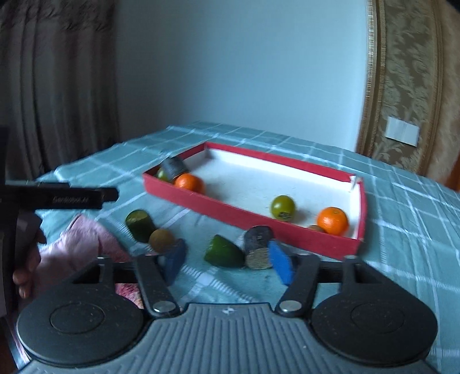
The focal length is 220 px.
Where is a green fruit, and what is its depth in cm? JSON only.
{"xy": [283, 205], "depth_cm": 26.6}
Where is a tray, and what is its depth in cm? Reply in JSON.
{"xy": [243, 181], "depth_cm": 37.2}
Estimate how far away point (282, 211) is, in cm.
26.4
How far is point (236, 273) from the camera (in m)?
0.204
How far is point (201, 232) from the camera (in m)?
0.259
